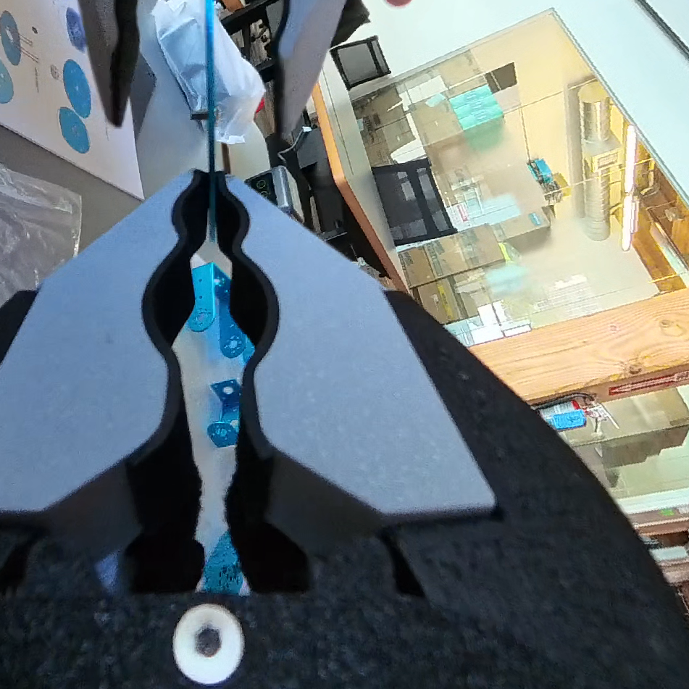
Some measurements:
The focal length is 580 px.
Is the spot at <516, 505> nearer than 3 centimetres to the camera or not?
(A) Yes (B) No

B

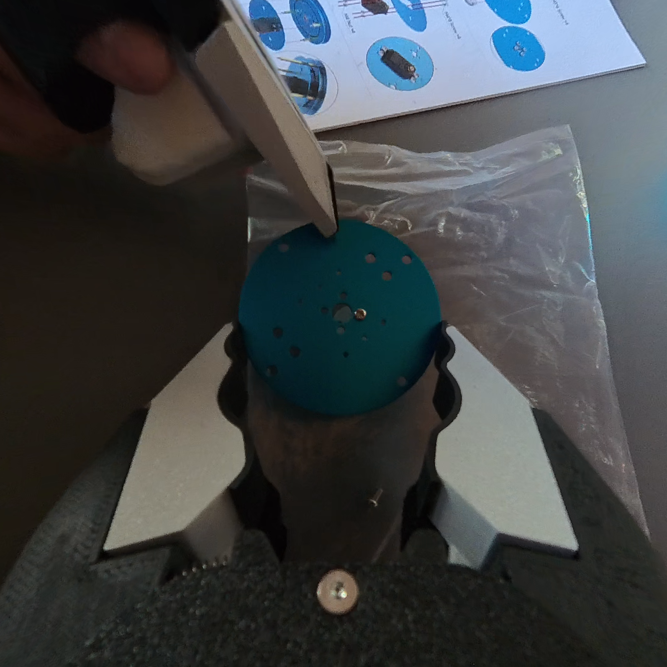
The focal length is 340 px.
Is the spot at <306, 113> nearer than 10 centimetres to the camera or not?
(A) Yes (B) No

B

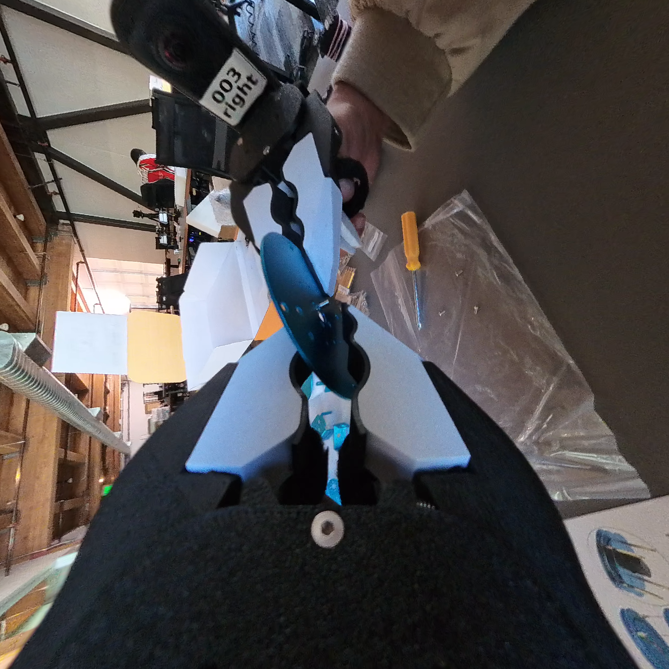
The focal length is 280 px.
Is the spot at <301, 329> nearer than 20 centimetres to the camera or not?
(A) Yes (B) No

A

